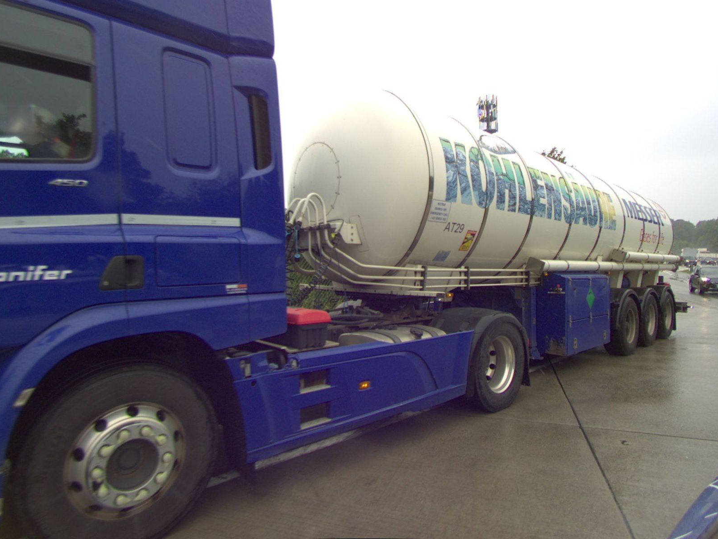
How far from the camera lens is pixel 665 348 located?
817cm

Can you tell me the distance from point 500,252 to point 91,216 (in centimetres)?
451

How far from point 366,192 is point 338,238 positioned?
538 mm

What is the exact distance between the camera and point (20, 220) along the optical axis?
2027 mm

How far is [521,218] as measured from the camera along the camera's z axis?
5.47 metres

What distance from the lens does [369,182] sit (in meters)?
4.23

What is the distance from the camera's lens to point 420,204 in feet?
13.8

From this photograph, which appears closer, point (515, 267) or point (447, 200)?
point (447, 200)

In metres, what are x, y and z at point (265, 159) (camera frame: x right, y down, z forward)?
(-0.61, -0.70, 2.94)

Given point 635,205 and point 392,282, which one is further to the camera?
point 635,205

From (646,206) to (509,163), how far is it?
564 cm

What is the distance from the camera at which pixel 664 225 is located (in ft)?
32.0

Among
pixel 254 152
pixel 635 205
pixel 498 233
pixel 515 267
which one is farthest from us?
pixel 635 205

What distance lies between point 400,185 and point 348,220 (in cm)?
63

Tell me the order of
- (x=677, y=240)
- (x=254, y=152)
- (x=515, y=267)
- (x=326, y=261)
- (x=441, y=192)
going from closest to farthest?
(x=254, y=152) → (x=326, y=261) → (x=441, y=192) → (x=515, y=267) → (x=677, y=240)

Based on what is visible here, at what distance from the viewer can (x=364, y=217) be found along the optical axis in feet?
14.2

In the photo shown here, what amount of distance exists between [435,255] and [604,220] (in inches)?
162

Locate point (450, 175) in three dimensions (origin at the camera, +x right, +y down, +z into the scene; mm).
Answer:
(913, -897, 4415)

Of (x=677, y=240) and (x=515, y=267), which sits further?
(x=677, y=240)

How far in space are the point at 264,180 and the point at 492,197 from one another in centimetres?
295

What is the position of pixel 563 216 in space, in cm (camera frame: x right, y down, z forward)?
(287, -72, 620)

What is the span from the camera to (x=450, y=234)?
4678 millimetres

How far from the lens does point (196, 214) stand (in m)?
2.57
